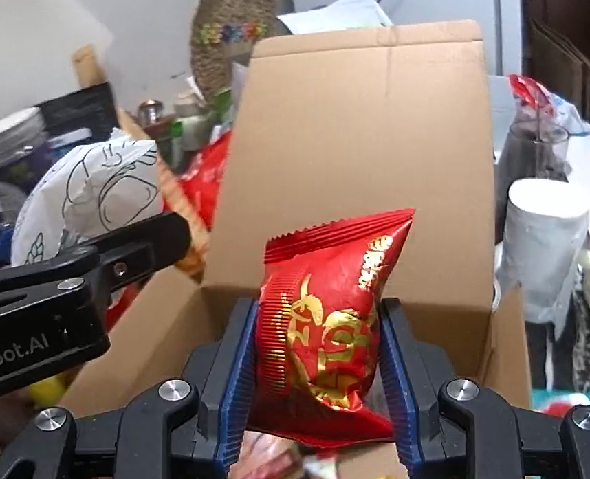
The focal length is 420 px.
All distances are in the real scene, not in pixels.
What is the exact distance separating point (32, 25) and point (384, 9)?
0.679 meters

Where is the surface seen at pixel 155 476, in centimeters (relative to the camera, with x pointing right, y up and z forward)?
(-2.2, -3.7, 5.6)

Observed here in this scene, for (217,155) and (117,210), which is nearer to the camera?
(117,210)

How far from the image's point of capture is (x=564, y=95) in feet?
2.559

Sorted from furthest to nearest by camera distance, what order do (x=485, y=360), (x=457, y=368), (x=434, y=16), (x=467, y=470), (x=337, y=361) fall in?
(x=434, y=16), (x=457, y=368), (x=485, y=360), (x=337, y=361), (x=467, y=470)

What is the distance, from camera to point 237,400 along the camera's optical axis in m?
0.082

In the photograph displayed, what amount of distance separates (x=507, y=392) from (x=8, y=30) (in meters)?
0.594

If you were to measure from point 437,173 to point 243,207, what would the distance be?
16.1 centimetres

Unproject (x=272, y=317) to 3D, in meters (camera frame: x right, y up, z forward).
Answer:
(-0.006, -0.019, 0.103)

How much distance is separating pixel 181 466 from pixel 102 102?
1.103 ft

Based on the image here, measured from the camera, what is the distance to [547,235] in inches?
12.32

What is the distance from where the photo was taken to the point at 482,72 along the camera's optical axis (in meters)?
0.308

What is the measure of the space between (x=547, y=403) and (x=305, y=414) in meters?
0.273

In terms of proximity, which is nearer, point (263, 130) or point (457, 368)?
point (457, 368)

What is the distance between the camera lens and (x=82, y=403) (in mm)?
239

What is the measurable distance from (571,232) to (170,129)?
556 mm

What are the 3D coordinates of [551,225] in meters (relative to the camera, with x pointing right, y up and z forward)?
(0.214, 0.007, 0.308)

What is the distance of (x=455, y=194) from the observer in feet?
0.968

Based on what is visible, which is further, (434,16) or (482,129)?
(434,16)

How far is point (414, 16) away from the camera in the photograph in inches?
30.04

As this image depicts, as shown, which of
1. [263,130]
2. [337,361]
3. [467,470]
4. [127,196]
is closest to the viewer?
[467,470]

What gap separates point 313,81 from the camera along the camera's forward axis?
1.192 feet

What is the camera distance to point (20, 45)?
39.6 cm
